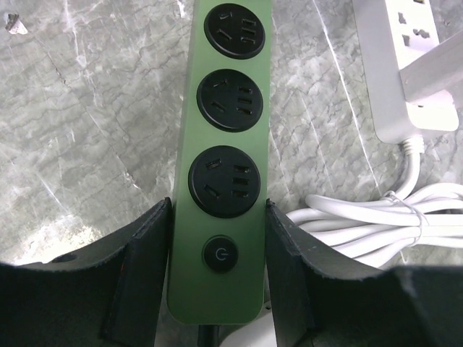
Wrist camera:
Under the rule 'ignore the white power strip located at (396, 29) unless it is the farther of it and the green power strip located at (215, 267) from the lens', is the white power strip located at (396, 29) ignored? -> No
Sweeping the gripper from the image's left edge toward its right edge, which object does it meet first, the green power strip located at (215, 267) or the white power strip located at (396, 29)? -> The green power strip
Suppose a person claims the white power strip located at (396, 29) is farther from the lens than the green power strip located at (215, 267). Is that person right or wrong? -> Right
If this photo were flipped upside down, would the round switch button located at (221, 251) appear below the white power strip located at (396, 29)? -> No
